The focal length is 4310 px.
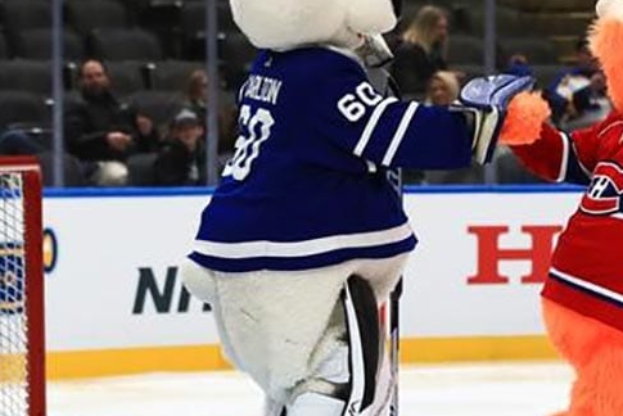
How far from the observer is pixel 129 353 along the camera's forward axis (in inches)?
673

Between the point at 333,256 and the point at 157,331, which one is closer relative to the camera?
the point at 333,256

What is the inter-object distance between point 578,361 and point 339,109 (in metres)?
0.75

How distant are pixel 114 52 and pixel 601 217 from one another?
421 inches

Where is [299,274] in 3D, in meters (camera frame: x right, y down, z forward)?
(-0.02, 0.14, 9.14)

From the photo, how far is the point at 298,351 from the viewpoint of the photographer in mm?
9161

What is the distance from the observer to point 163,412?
48.5ft

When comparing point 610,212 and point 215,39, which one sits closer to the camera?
point 610,212

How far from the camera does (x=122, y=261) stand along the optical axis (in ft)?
55.9

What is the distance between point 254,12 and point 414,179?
908 centimetres

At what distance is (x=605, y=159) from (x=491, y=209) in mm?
8785

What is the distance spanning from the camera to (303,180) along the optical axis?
917cm

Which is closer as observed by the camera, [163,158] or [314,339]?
[314,339]

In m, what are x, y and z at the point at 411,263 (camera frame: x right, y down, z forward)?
(0.41, 0.23, 17.82)

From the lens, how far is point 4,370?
35.5 feet

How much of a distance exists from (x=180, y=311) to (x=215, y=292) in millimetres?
7944

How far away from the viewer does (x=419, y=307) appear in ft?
58.9

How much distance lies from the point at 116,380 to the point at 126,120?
5.82 feet

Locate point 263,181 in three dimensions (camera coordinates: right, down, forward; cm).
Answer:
(-10, -6, 921)

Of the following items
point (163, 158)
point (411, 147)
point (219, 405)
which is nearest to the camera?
point (411, 147)

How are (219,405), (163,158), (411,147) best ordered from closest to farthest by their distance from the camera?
(411,147), (219,405), (163,158)

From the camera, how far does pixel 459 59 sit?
63.9ft

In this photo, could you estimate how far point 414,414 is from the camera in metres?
14.7
